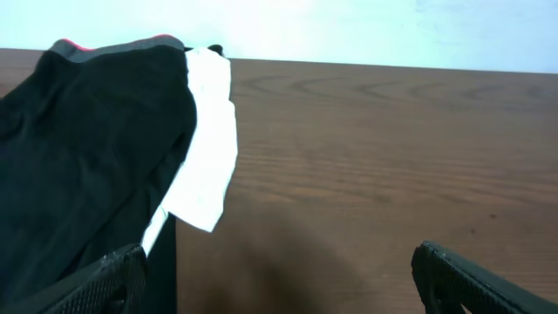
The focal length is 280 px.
**What distance is the white cloth located at <194, 196> from the robot's fingertips?**
21.2 cm

